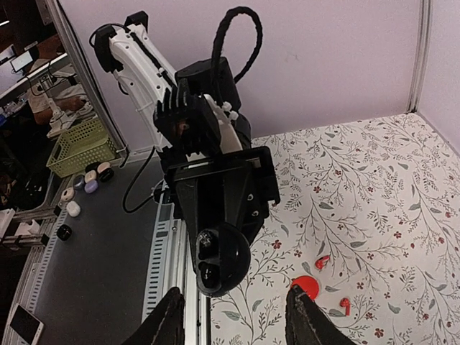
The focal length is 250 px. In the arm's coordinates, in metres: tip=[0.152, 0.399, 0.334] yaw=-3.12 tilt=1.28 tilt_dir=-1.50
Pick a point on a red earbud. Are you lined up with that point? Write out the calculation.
Red earbud: pixel (346, 302)
Going straight down, the gripper lands: below the picture
Gap right in the picture ≈ 0.131 m
Gap up in the picture ≈ 0.068 m
Picture right, in the arm's axes = (cos(yaw), sin(yaw)) = (cos(-3.12), sin(-3.12)) = (-1.000, -0.022)
Picture up, in the arm's axes = (-sin(yaw), cos(yaw)) = (0.022, -1.000)
Move = gap right * picture right + gap up * picture up = 0.131 * (-1.000, -0.022) + 0.068 * (0.022, -1.000) = (-0.130, -0.071) m
New position = tip + move = (0.152, 0.399) + (-0.130, -0.071) = (0.022, 0.328) m
Length of the move = sqrt((-0.130)^2 + (-0.071)^2) = 0.148 m
Lined up (within 0.02 m)? 0.148 >= 0.02, so no
